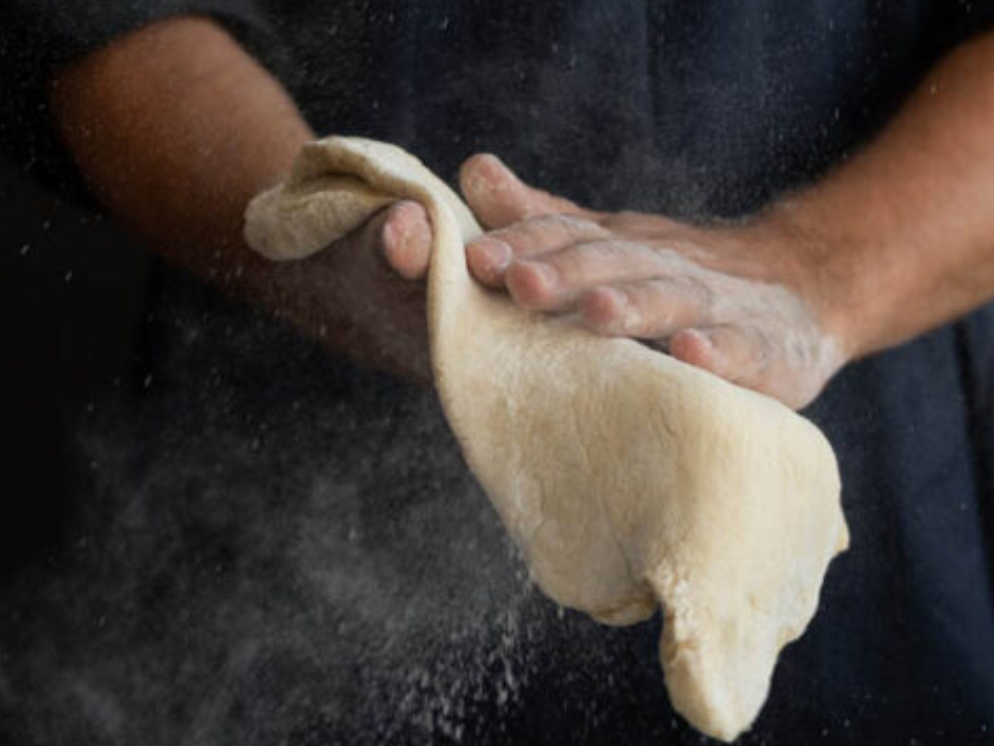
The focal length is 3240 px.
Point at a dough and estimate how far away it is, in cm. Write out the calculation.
Position in the image: (601, 452)
Edge pixels: (300, 154), (794, 637)
Span in the image = sqrt((794 - 300)^2 + (637 - 154)^2) = 691 px
Real span ≈ 28.0 cm
Depth = focal length * real span / span in the image = 3240 * 28.0 / 691 = 131.3 cm
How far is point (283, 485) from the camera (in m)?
1.68
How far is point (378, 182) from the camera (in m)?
1.37
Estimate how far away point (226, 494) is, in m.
1.69
